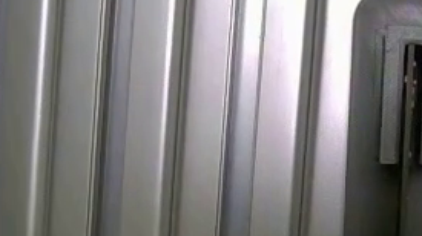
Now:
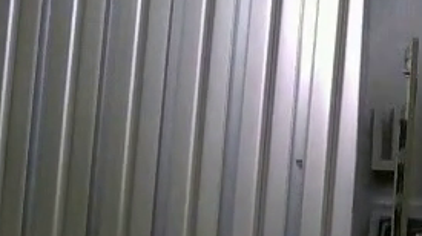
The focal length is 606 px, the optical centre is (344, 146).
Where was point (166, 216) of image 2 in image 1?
out of view
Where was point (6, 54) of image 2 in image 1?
out of view
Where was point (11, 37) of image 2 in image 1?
out of view
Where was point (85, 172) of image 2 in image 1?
out of view
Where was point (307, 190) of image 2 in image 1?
out of view
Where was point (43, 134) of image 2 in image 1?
out of view
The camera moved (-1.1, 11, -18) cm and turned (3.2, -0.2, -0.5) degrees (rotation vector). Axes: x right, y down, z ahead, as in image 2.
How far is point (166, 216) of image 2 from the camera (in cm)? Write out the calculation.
Match in image 1: out of view, so can't triangulate
Estimated depth: about 35.5 cm
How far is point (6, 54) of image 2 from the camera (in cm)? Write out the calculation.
Match in image 1: out of view, so can't triangulate
Estimated depth: about 36.6 cm
